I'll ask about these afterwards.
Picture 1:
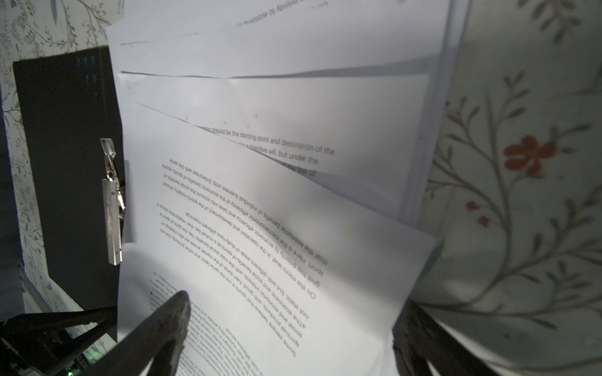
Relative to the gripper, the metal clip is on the left.
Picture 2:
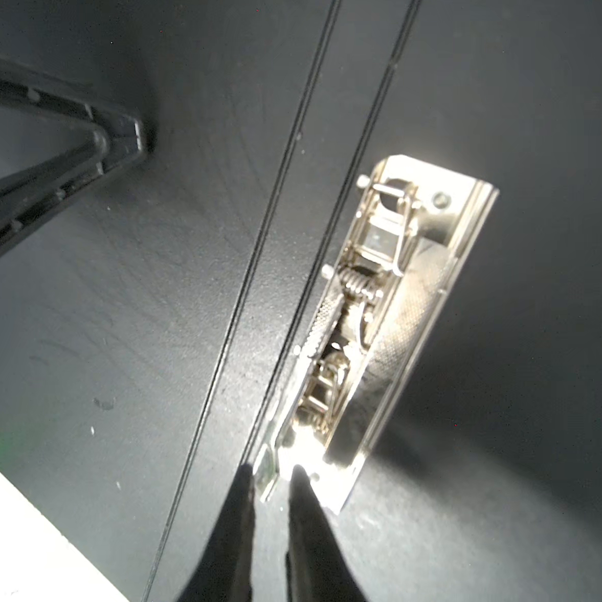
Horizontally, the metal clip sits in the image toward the right.
